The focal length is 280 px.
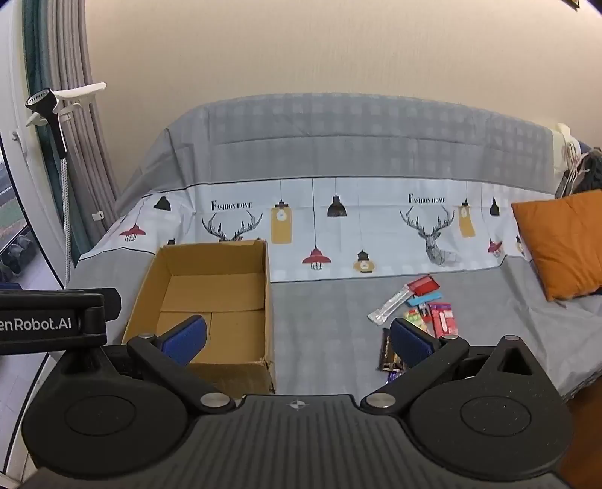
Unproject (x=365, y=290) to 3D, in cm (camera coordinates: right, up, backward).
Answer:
(17.4, -9.8, -71.5)

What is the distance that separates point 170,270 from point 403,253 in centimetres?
67.0

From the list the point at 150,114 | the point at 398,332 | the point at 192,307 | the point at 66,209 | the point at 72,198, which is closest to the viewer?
the point at 398,332

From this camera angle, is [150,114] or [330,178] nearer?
[330,178]

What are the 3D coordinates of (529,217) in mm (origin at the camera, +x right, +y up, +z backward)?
(848, 134, -772)

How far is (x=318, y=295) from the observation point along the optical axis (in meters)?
0.71

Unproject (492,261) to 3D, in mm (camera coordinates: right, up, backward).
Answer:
(631, -25, -760)

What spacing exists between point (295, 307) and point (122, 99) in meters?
1.07

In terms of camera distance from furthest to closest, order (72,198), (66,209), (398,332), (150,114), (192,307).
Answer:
(150,114) > (72,198) > (66,209) > (192,307) > (398,332)

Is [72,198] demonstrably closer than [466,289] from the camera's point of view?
No

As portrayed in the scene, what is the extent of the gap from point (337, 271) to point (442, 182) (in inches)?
18.14

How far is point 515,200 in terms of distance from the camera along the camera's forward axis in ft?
2.77

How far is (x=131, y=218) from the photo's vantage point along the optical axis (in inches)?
28.42

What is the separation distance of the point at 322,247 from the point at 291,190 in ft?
0.65

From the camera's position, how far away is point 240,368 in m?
0.43

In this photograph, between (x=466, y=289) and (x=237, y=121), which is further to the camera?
(x=237, y=121)

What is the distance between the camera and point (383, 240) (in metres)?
0.82

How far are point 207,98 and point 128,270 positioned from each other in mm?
684

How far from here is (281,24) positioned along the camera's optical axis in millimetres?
730

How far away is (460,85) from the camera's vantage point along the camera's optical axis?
78.6 centimetres

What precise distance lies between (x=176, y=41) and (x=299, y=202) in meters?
0.79

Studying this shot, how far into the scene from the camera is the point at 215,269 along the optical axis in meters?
0.72

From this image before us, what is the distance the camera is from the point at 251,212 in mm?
844
